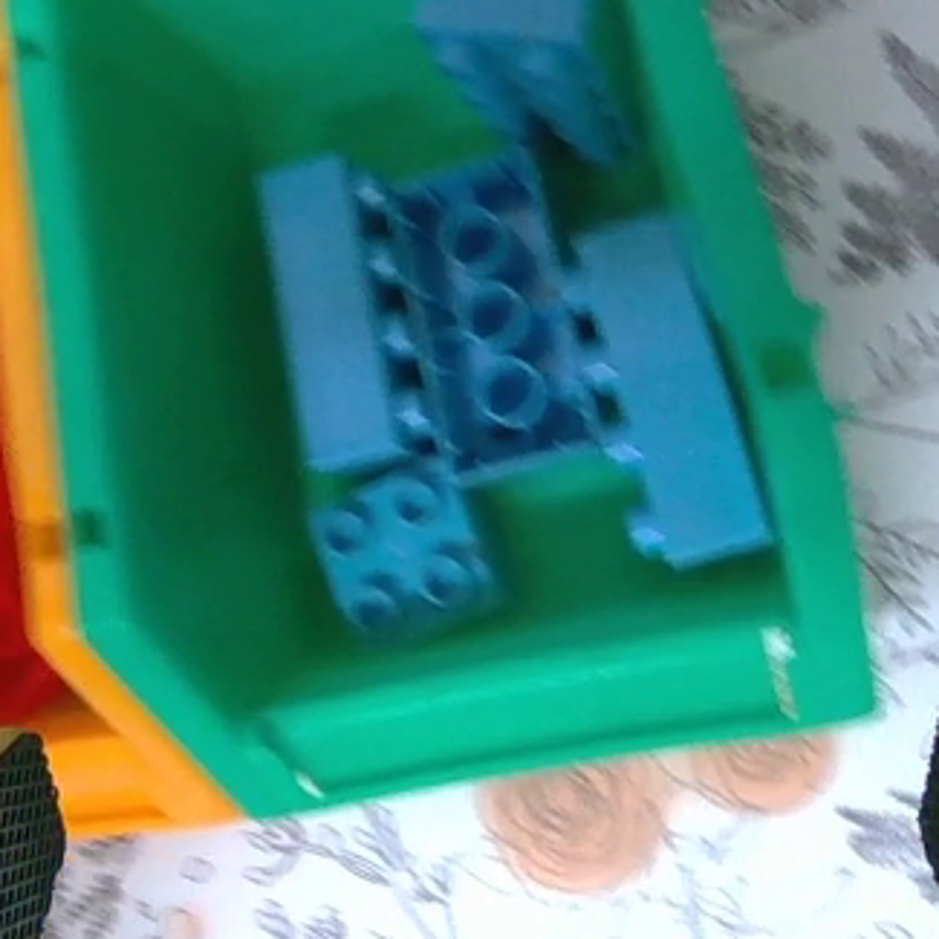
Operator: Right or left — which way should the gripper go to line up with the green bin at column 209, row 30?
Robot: Left.
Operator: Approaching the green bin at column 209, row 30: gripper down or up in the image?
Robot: Up.
